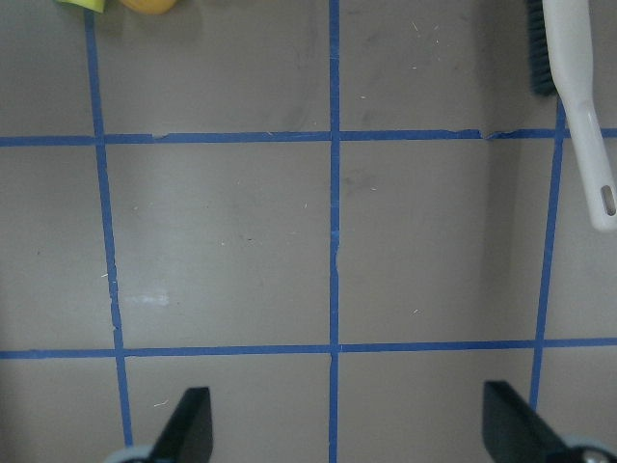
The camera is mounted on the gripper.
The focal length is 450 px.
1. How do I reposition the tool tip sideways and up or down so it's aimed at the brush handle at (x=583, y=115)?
right: 23.2 centimetres and up: 13.8 centimetres
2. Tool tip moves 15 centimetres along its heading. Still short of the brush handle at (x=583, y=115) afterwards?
yes
